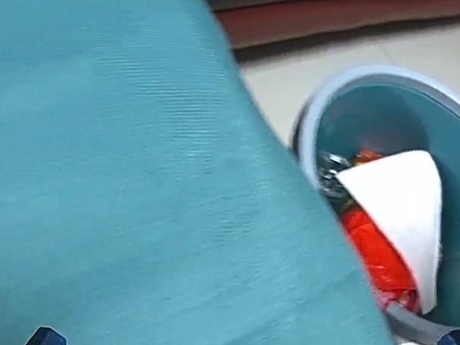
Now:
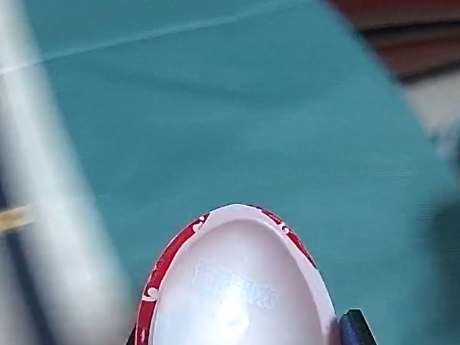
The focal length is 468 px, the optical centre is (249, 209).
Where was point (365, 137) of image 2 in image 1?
[141, 103]
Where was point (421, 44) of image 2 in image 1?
[351, 0]
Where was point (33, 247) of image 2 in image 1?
out of view
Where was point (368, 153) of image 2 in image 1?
[139, 125]
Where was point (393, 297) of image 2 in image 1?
[123, 334]
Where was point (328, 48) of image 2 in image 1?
out of view
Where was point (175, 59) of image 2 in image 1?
out of view
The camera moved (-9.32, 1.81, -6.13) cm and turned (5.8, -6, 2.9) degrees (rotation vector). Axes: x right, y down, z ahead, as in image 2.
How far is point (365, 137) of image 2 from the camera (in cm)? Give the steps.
Match in image 1: (141, 103)
Lens distortion: small
With the camera's turn undone = (141, 103) rotated by (-5.8, 6, -2.9) degrees = (189, 158)
Shift in x = 189 − 365 = -176 px
Pixels from centre = 189 − 249 = -60 px
Depth = (focal length × move right − pixels from centre × move ahead) ÷ shift = (468 × (-9.32) − (-60) × (-6.13)) ÷ (-176) = (-4361.76 − 367.8) ÷ (-176) = -4729.56 ÷ (-176) = 26.9 cm
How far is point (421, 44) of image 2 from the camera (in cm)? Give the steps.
Match in image 1: (351, 0)
Lens distortion: too large to triangulate
Estimated depth ≈ 83.8 cm
